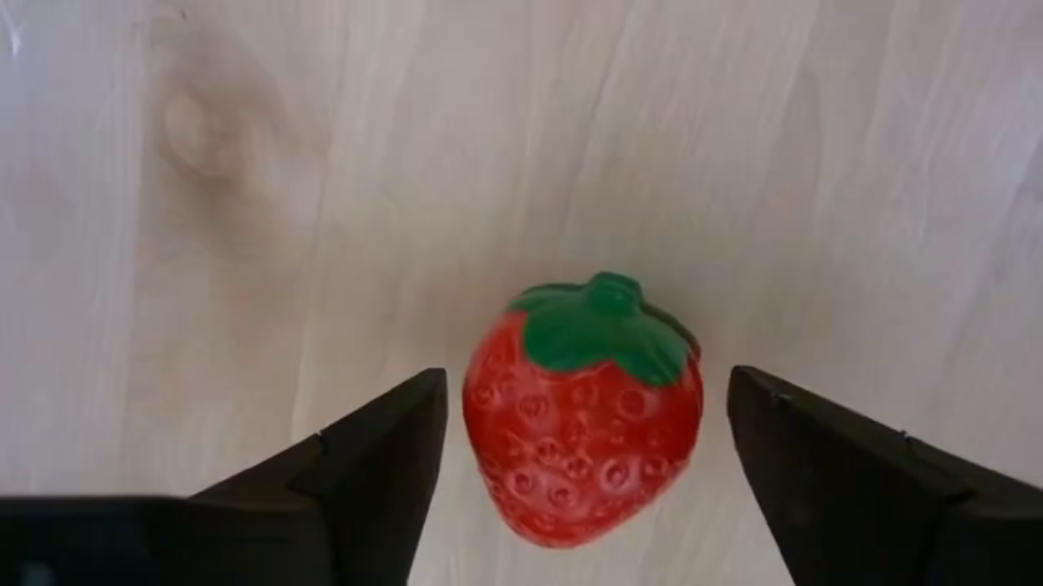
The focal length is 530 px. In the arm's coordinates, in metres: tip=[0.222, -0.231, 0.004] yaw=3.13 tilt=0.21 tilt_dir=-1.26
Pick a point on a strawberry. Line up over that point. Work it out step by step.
Strawberry: pixel (580, 383)
Going straight down, the gripper lands at: (575, 391)
Gap right in the picture: about 0.000 m
Gap up in the picture: about 0.011 m
Picture right, in the arm's axes = (cos(yaw), sin(yaw)) = (cos(3.13), sin(3.13)) = (-1.000, 0.012)
Picture up, in the arm's axes = (-sin(yaw), cos(yaw)) = (-0.012, -1.000)
Move = gap right * picture right + gap up * picture up = 0.000 * (-1.000, 0.012) + 0.011 * (-0.012, -1.000) = (0.000, -0.011) m
Target = tip + move = (0.222, -0.231) + (0.000, -0.011) = (0.222, -0.242) m
Length of the move = sqrt(0.000^2 + (-0.011)^2) = 0.011 m
Lined up before the move (within 0.02 m)? 0.011 < 0.02, so yes
